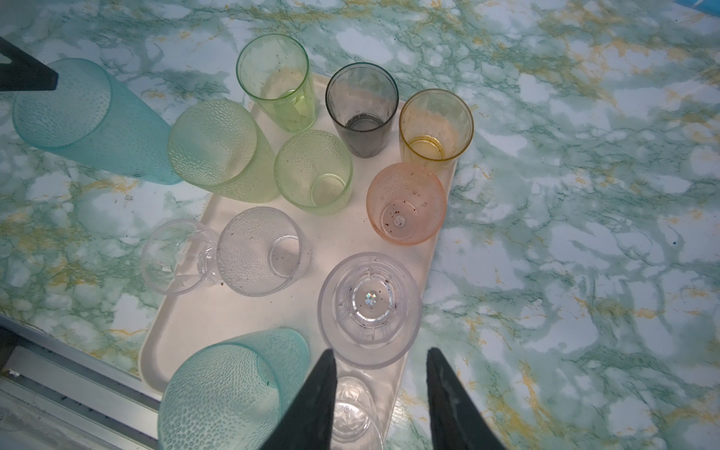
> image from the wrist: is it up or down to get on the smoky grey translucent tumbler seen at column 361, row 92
To point straight at the smoky grey translucent tumbler seen at column 361, row 92, the robot's hand shifts in its camera picture up.
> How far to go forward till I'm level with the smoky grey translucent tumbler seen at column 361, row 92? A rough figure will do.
The fingertips would come level with the smoky grey translucent tumbler seen at column 361, row 92 after a forward move of 26 cm.
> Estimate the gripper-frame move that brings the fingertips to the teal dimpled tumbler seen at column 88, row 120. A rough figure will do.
From the current fingertip position, the teal dimpled tumbler seen at column 88, row 120 is reached by moving 23 cm left, 6 cm up and 16 cm forward.
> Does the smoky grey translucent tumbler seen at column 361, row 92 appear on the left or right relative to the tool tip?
The side of the gripper that the smoky grey translucent tumbler seen at column 361, row 92 is on is the left.
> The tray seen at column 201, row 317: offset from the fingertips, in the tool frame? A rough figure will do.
The fingertips will meet the tray seen at column 201, row 317 after a gripper-frame move of 20 cm left, 13 cm down and 14 cm forward.
